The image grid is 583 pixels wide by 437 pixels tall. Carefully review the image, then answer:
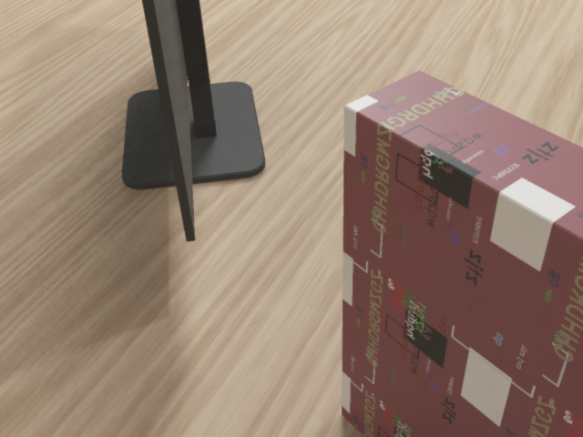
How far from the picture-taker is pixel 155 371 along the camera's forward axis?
0.609 meters

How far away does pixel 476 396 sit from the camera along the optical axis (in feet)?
1.323

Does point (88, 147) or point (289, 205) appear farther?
point (88, 147)

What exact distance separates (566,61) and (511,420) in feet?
2.473

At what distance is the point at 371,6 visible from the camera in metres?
1.176

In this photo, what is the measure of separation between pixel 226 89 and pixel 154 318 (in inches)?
16.12

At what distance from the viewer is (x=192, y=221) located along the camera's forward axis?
0.613 m

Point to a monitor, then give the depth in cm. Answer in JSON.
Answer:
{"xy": [210, 139], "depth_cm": 86.8}

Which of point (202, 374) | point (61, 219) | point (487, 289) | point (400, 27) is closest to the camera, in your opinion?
point (487, 289)

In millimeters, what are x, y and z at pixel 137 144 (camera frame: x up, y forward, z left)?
(92, 867, 191)

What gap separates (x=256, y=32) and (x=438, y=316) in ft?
2.672

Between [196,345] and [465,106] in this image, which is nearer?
[465,106]

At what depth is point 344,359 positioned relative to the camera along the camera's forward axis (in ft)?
1.700

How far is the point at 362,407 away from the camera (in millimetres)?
531

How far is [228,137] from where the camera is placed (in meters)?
0.869

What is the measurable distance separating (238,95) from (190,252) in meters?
0.304

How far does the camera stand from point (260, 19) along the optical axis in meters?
1.156

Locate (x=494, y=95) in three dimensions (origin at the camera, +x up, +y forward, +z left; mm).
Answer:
(166, 941, -272)
